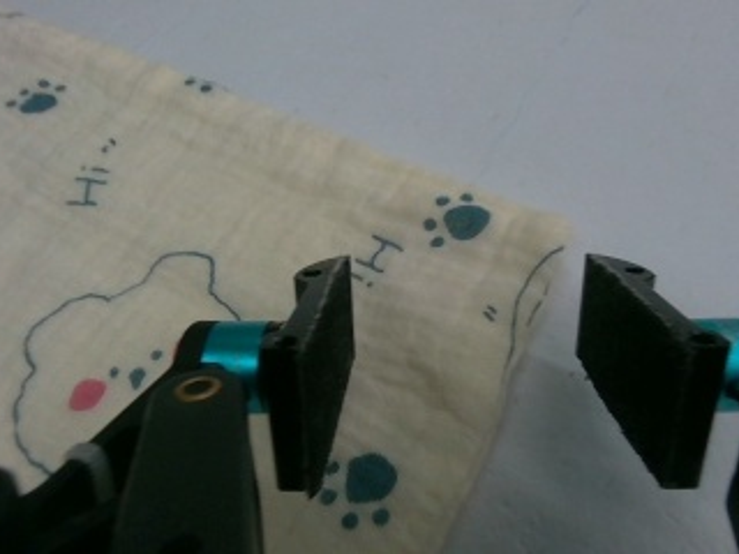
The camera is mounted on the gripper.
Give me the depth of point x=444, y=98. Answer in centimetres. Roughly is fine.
Approx. 15 centimetres.
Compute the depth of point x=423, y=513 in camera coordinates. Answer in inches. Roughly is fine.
Approx. 4 inches.
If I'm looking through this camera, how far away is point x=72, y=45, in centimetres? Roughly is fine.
Approx. 19 centimetres.
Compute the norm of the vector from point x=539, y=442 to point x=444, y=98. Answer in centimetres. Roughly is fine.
Approx. 10 centimetres.
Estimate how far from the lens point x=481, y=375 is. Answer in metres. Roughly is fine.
Approx. 0.11 metres.
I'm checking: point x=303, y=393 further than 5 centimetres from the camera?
Yes.
